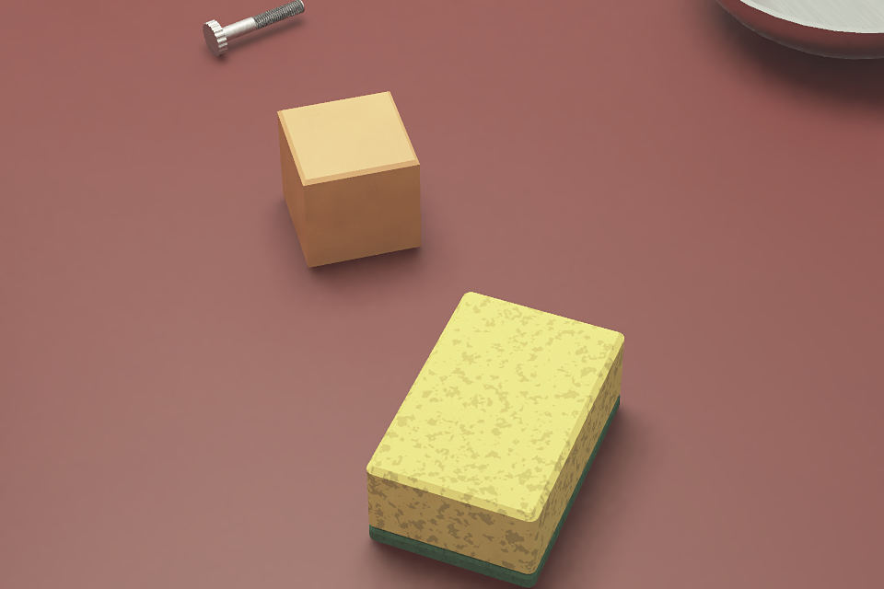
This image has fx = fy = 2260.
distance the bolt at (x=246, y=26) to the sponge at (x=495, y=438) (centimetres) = 27
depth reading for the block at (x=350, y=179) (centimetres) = 81
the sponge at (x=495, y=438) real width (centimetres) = 7
